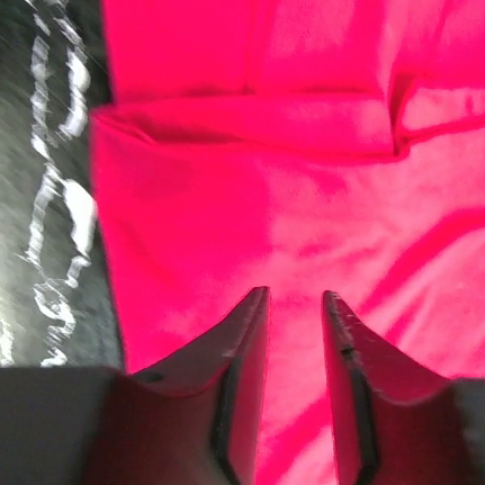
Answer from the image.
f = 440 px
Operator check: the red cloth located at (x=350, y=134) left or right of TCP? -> right
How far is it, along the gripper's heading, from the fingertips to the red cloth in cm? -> 6.3
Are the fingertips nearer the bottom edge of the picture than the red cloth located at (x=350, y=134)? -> yes
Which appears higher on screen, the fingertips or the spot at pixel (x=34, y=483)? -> the fingertips
